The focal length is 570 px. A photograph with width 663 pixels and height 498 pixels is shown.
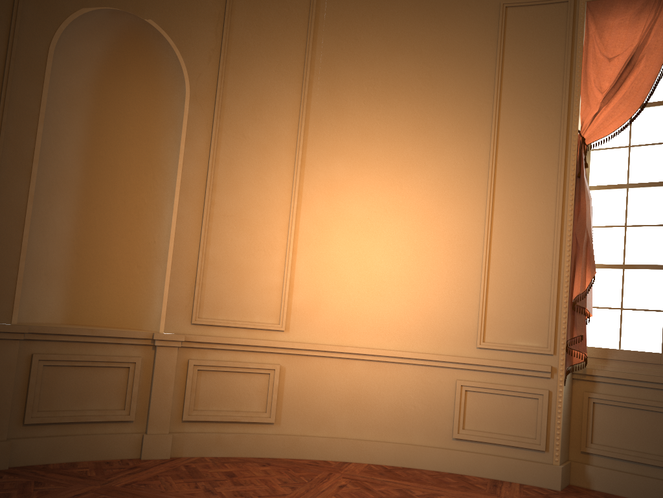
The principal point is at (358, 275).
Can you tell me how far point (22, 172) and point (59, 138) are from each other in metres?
0.58

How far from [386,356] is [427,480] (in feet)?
3.19

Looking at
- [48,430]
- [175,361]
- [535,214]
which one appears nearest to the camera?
[48,430]

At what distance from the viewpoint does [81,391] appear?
3.88 meters

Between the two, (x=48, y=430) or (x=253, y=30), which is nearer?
(x=48, y=430)

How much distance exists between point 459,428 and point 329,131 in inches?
101

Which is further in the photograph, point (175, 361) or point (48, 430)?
point (175, 361)

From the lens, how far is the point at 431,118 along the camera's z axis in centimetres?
471

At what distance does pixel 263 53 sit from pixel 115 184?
155 centimetres

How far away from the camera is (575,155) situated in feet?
14.4

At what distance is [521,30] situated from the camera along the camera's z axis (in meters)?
4.64

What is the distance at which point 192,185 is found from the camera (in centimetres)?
431

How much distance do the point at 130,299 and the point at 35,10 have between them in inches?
80.6

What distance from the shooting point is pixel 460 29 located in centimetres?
474

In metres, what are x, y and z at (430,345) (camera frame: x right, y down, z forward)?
(0.58, 0.55, 4.55)

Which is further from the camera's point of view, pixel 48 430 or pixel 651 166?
pixel 651 166

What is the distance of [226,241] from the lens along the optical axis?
4.40m

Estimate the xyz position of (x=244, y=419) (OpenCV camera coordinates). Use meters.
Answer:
(-0.86, 1.09, 4.35)

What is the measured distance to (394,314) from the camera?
459 centimetres

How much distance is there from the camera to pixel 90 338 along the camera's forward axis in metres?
3.90

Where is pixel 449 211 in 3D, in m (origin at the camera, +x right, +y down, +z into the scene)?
(0.73, -0.51, 4.62)

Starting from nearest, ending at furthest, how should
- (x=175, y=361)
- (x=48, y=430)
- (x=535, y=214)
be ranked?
(x=48, y=430) → (x=175, y=361) → (x=535, y=214)

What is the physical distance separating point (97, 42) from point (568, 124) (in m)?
3.61
